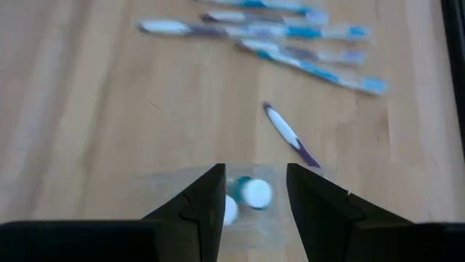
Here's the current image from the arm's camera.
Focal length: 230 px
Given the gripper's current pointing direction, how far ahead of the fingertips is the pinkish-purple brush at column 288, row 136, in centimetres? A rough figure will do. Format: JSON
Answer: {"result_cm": 18}
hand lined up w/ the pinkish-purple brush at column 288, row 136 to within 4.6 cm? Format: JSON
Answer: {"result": false}
